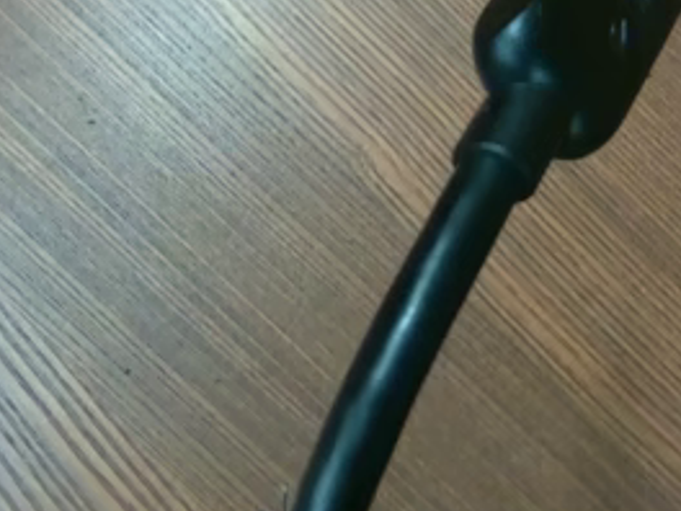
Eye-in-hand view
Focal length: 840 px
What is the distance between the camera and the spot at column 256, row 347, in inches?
11.3 in
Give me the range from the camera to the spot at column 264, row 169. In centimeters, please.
28.9 cm
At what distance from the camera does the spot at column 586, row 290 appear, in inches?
11.1 in
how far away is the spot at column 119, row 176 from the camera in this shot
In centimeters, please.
29.1 cm
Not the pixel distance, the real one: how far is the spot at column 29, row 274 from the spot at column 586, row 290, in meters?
0.193 m
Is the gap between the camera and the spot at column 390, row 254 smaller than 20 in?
yep
